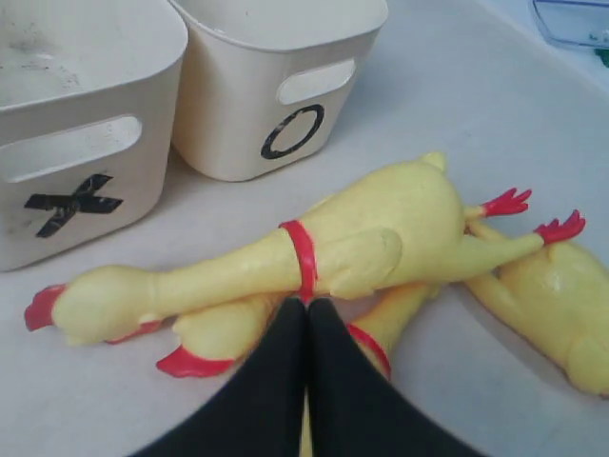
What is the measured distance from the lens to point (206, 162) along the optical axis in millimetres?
385

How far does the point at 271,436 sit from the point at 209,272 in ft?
0.731

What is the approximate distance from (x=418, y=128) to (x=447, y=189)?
26.5cm

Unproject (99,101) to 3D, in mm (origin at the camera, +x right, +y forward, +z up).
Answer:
(-103, 239, 53)

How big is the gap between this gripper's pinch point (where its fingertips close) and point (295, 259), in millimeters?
161

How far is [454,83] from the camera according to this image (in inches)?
25.09

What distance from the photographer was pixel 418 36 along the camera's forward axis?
0.700 m

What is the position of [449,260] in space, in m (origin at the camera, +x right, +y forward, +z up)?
(0.092, 0.297, -0.034)

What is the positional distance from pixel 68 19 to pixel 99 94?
0.238m

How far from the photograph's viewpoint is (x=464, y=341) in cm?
37.4

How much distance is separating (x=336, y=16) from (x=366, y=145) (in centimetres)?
13.2

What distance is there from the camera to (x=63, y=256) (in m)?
0.327

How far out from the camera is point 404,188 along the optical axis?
295mm

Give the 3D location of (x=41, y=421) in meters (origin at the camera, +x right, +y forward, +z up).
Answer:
(-0.145, 0.262, -0.119)

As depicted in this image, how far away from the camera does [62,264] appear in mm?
324

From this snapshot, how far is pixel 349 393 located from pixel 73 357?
0.265 m

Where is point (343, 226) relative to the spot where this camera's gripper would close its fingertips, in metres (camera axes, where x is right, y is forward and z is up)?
(0.023, 0.168, 0.020)

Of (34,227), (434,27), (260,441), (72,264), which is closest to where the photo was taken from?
(260,441)

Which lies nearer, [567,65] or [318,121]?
[318,121]

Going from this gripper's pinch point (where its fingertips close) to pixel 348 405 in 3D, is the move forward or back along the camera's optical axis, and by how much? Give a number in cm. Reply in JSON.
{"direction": "back", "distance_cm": 4.7}

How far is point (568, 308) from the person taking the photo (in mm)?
350

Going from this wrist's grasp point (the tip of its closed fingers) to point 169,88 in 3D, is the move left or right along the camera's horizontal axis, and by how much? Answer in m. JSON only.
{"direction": "left", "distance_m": 0.079}

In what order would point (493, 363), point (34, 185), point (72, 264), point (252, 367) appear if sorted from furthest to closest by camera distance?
point (493, 363) > point (72, 264) > point (34, 185) > point (252, 367)

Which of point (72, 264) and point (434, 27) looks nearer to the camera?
point (72, 264)

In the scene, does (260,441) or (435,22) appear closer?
(260,441)

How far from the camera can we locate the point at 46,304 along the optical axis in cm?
26.1

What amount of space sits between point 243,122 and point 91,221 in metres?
0.125
